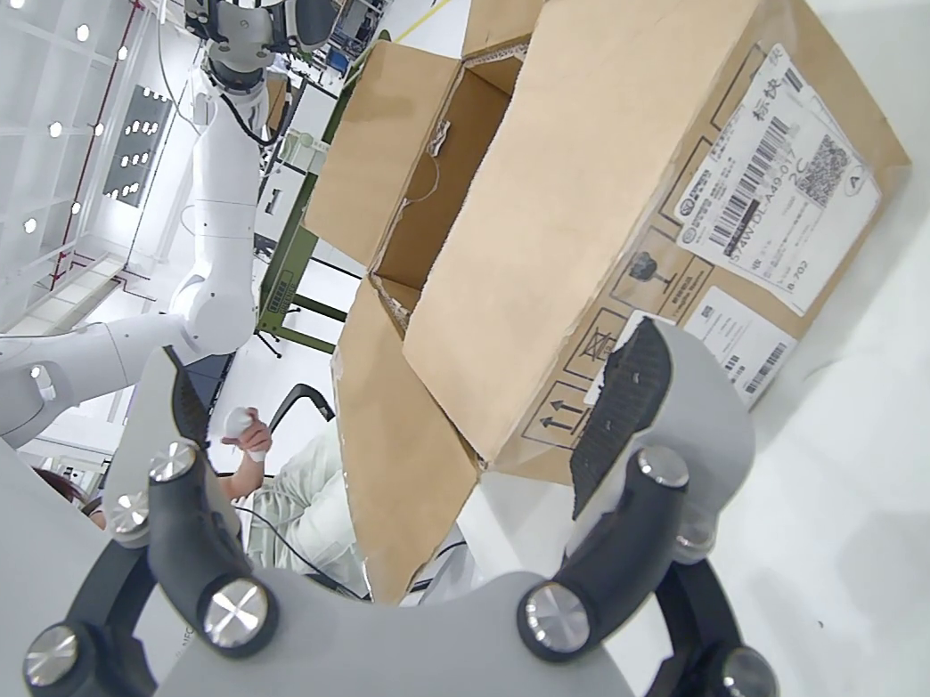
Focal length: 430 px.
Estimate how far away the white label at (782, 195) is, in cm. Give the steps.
Actual span ≈ 7.9 cm
Edge pixels: (735, 274), (831, 115)
Span in the image = √((831 - 735)² + (274 - 115)²) = 186 px
Depth = focal length × actual span / span in the image = 430 × 7.9 / 186 = 18.3 cm
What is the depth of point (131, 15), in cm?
591.0
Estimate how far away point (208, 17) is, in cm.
40.9
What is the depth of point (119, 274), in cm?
621.2
